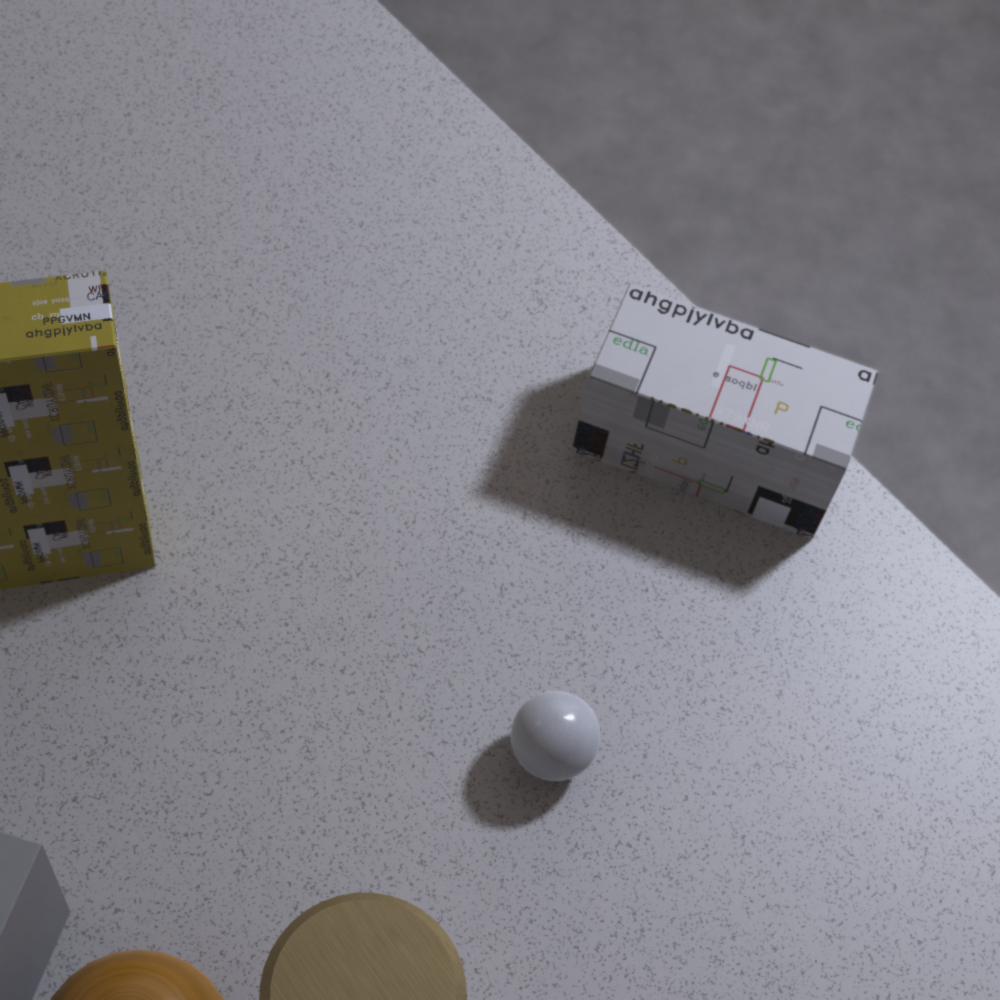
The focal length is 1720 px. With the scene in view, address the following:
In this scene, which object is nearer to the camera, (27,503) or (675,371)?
(27,503)

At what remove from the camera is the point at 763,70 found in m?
2.301

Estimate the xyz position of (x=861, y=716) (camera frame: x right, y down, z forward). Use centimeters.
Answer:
(16.9, 10.1, 80.5)

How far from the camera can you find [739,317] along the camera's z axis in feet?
6.836

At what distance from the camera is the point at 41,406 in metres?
0.683

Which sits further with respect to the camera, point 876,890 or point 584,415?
point 584,415

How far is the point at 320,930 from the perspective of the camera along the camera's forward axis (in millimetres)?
620

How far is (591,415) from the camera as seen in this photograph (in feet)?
2.737

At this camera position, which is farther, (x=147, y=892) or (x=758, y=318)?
(x=758, y=318)

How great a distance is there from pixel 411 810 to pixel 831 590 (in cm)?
23.4

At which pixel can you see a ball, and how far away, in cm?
(555, 735), 74.5 cm

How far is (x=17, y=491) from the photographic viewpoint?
2.401 feet

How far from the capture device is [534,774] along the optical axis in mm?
758

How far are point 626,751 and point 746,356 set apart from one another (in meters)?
0.197

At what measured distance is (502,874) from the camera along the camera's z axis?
2.463 ft

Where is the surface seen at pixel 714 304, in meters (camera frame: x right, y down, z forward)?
(0.261, -0.238, 2.091)

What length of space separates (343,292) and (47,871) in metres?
0.358

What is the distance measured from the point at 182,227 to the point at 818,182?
1.437 metres
